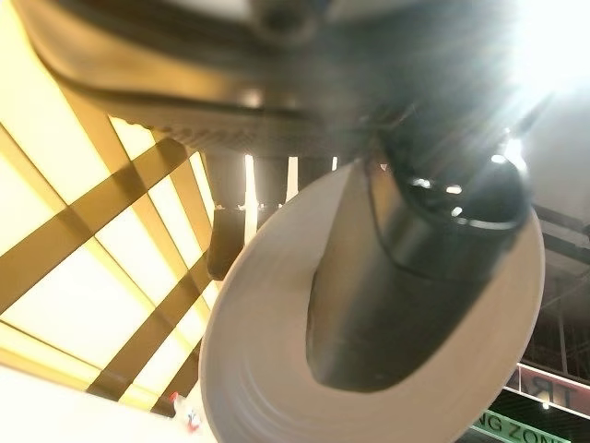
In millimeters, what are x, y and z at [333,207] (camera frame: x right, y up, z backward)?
(7, 8, -85)

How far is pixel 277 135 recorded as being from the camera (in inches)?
2.70

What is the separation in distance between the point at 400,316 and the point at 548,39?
0.06 metres

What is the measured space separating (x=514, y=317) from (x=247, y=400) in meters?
0.13

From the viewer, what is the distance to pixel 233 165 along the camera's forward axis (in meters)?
0.10

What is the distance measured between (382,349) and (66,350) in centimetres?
100.7

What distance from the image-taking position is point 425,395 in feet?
0.50

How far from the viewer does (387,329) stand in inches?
3.12

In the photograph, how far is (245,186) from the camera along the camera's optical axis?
110mm

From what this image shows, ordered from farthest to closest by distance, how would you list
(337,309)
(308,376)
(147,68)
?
(308,376) > (337,309) > (147,68)

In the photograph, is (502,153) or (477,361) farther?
(477,361)

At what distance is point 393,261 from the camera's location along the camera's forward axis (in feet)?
0.22

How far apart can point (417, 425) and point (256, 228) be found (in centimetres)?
13.7

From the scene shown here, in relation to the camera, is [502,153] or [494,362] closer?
[502,153]

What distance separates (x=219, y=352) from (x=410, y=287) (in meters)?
0.07

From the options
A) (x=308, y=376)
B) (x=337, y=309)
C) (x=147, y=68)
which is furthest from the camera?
(x=308, y=376)

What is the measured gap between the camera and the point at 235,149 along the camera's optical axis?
81mm

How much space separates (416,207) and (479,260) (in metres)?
0.02

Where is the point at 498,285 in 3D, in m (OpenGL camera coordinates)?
(0.089, -0.024, -0.132)

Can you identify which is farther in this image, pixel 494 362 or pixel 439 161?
pixel 494 362

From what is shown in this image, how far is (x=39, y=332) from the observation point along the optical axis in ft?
2.24

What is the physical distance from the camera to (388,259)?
0.07 meters

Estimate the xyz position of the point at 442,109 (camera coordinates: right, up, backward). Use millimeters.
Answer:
(29, 27, -62)
